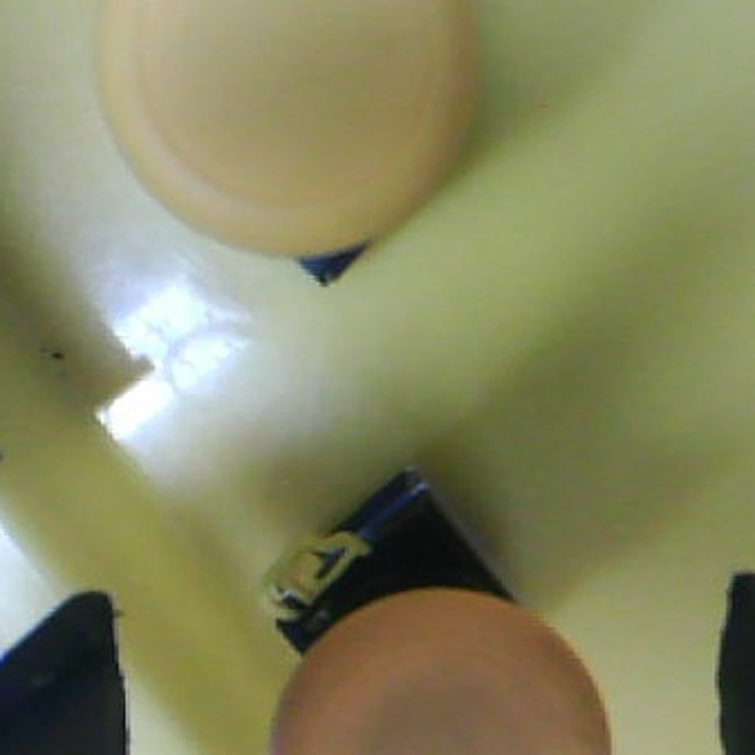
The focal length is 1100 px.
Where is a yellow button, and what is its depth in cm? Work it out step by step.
Pixel: (292, 41)
Edges: (99, 58), (476, 58)
Span in the image = 476 - 99 = 377 px
Physical span ≈ 3.9 cm
Distance from the camera = focal length × physical span / span in the image = 1100 × 3.9 / 377 = 11.4 cm
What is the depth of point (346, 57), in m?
0.116
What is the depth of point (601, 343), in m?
0.197
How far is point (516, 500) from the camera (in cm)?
19.8
